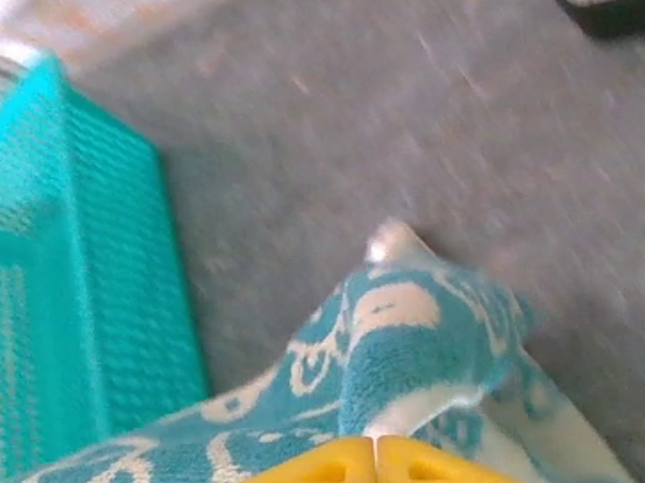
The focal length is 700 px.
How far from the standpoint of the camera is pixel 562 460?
272 millimetres

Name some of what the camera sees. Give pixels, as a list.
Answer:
- towel [416,324]

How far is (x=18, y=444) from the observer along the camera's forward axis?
59.8cm

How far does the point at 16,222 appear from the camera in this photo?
0.66 meters

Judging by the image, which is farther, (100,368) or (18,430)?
(18,430)

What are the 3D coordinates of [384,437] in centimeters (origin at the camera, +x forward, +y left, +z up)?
(9.1, -0.8, -2.5)

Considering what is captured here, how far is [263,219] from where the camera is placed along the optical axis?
0.48 m

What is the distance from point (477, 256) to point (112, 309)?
8.64 inches

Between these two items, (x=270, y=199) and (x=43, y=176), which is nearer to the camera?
(x=270, y=199)

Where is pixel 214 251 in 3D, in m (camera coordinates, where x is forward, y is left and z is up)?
(0.510, 0.077, -0.007)

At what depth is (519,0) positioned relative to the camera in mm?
369

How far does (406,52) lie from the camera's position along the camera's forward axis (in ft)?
1.37

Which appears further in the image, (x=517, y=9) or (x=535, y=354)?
(x=517, y=9)

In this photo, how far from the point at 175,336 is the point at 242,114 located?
6.54 inches

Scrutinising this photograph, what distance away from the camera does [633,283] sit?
0.31m

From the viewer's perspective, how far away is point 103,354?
15.92 inches

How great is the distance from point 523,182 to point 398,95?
0.343 feet

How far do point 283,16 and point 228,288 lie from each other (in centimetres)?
19.9
